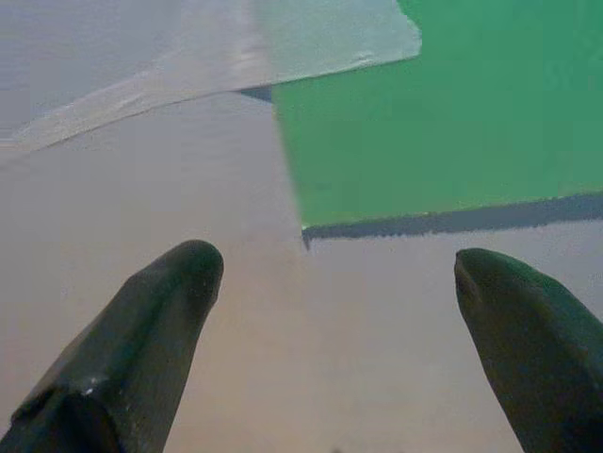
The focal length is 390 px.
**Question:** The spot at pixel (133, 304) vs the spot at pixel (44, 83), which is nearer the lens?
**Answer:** The spot at pixel (133, 304)

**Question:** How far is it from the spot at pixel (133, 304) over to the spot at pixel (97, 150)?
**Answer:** 176 mm

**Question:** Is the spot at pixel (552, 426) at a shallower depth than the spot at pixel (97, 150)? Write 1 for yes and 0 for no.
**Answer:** 1

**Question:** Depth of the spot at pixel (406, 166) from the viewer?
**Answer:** 225 mm

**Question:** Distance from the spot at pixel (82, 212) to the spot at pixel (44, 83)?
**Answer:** 82 mm

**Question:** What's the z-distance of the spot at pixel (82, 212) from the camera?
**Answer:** 242 mm

